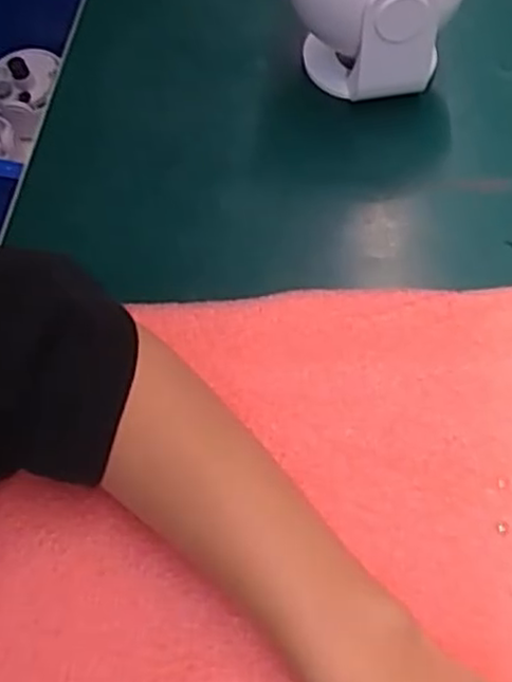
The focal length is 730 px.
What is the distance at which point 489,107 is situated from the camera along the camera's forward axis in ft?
1.601

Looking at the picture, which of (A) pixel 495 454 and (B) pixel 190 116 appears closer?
(A) pixel 495 454

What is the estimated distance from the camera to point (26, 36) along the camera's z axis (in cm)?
100.7

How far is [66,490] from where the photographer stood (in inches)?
13.84

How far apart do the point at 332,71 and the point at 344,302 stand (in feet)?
0.625

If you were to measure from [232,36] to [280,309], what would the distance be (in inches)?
9.58

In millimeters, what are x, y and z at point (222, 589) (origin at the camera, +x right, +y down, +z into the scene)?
(-14, 106, 326)

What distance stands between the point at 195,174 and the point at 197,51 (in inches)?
4.75

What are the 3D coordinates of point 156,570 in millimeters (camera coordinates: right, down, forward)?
(-43, 99, 331)

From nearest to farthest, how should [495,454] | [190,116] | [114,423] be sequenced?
[114,423] → [495,454] → [190,116]

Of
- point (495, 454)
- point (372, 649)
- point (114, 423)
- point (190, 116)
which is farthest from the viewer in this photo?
point (190, 116)

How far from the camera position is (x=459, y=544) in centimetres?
32.7

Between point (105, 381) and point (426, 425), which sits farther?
point (426, 425)

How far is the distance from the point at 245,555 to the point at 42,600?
0.320 ft

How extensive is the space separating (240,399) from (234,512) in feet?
0.274

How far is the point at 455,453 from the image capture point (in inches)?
13.73

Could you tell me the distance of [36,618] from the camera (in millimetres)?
324

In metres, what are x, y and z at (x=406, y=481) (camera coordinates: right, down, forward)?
(0.070, 0.065, 0.343)

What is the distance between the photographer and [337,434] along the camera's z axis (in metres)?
0.357

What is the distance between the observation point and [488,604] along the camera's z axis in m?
0.315

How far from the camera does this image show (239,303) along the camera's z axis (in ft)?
1.299

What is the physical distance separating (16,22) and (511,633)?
3.239 ft
